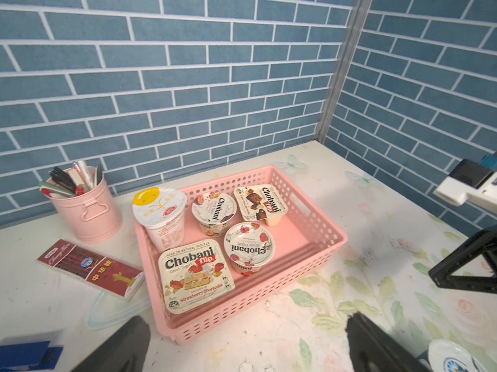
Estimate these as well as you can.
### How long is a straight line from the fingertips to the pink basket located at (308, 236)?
I estimate 15 inches.

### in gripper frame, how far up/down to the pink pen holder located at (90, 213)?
It's 4 inches down.

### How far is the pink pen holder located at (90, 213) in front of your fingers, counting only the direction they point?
The pink pen holder located at (90, 213): 11 inches.

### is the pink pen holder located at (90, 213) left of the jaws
Yes

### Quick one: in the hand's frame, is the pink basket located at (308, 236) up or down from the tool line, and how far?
You'd move 8 inches down.

